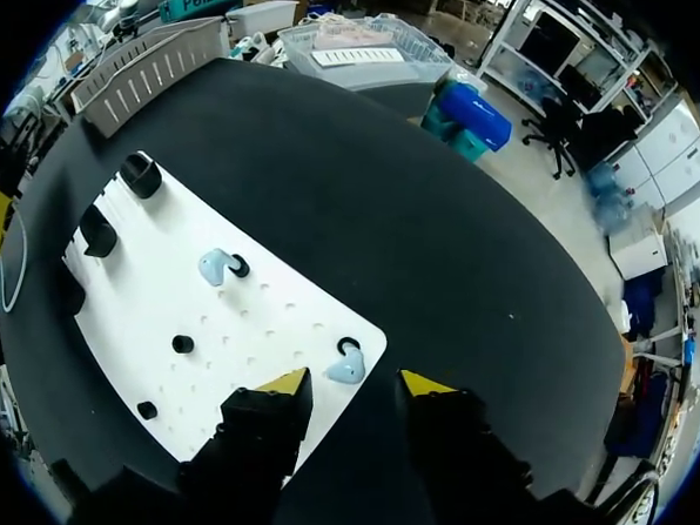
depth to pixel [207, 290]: 13.6 centimetres
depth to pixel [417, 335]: 15.1 centimetres
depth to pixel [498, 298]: 16.8 centimetres
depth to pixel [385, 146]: 20.2 centimetres
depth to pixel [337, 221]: 17.0 centimetres
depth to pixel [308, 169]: 18.3 centimetres
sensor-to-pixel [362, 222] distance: 17.2 centimetres
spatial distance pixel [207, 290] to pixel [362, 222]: 11.4 centimetres
